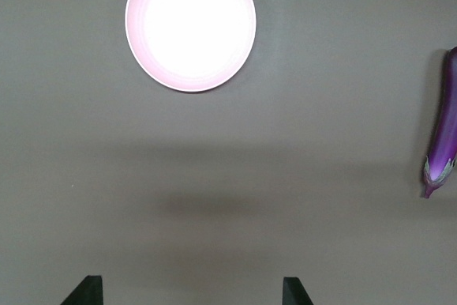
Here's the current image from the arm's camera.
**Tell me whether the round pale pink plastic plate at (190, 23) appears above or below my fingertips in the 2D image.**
above

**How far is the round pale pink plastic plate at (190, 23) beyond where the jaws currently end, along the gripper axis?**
33.6 cm

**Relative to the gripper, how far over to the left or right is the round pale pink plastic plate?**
2.6 cm left

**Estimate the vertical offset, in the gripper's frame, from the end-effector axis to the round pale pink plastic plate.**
25.8 cm up

